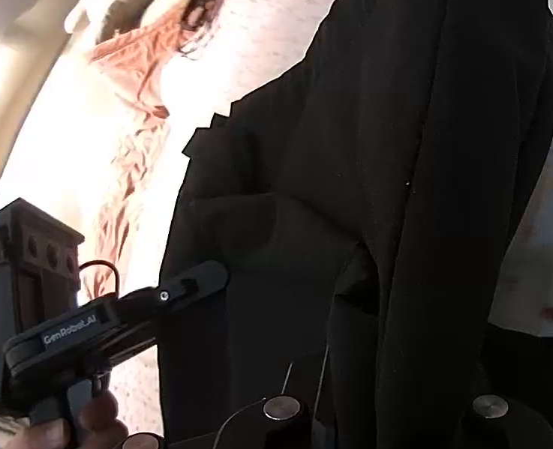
what depth is the spot at pixel column 166, row 205 at
Give it in inches. Format: JSON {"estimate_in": 30.8}
Distance from camera to the spot at pixel column 537, row 258: does it exceed 3 inches? Format: JSON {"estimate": true}
Tell me which of the spot at pixel column 420, row 315 and the spot at pixel column 533, row 291 is more distant from the lens. Format: JSON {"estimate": "spot at pixel column 533, row 291"}
